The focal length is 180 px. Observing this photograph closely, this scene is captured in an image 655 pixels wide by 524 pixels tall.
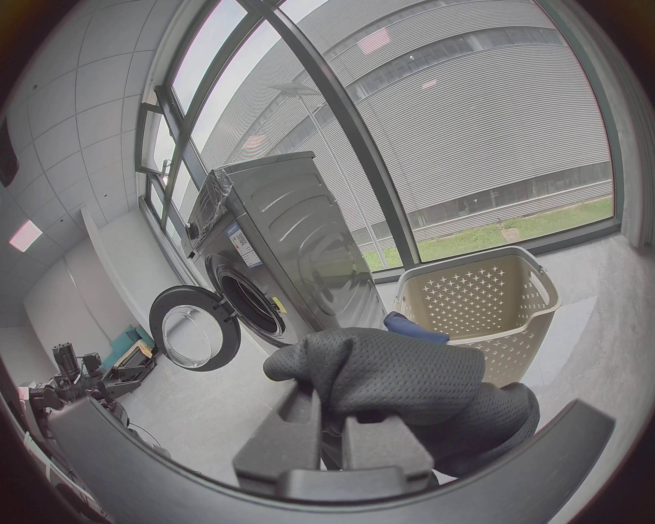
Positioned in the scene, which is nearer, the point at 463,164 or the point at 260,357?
the point at 463,164

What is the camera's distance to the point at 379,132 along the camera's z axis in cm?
73.5

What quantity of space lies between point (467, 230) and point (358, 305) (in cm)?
74.8

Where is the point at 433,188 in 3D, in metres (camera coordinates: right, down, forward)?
(0.531, -0.372, 0.776)

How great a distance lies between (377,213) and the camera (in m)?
0.975

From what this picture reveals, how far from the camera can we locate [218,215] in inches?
13.66

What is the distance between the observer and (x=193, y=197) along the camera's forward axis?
1778mm

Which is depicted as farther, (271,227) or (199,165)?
(199,165)

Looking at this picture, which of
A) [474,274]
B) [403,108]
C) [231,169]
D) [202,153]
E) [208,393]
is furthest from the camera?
[202,153]

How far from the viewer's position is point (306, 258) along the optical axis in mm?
467

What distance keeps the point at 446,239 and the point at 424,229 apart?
0.449 ft

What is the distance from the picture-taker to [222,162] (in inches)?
51.33

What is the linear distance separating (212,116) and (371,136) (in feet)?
4.625

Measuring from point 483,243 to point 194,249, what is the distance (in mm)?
1375

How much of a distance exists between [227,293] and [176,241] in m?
3.538

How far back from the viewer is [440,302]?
51.9 cm

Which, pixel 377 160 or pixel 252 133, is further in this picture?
pixel 252 133

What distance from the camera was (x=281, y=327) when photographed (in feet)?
1.790

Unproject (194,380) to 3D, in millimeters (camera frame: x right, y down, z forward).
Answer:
(-1108, 991, 1072)

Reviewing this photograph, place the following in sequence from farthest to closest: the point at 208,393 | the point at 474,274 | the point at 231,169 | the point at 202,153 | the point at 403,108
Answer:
the point at 202,153 → the point at 208,393 → the point at 403,108 → the point at 474,274 → the point at 231,169

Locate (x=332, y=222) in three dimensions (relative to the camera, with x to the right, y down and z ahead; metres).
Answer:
(0.015, -0.133, 0.587)

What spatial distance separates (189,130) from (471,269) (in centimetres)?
239.2

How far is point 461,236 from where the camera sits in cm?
82.9
